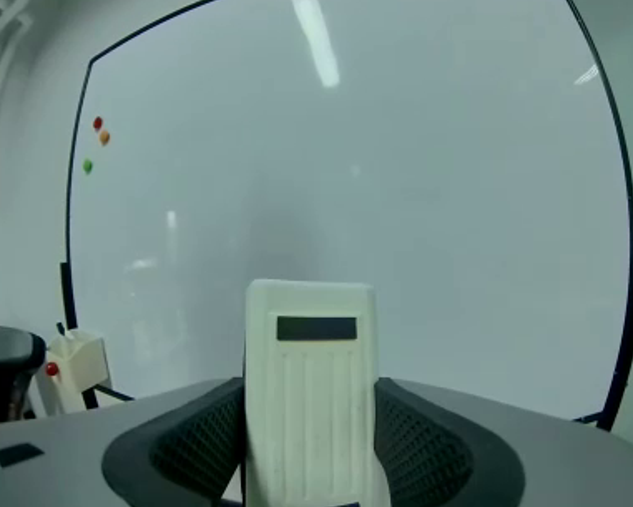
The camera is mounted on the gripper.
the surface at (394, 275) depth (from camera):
13.4 in.
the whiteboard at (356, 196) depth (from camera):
13.7 in.
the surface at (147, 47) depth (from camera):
16.3 in.
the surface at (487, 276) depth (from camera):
12.5 in.
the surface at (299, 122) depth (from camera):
14.2 in.
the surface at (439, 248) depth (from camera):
12.9 in.
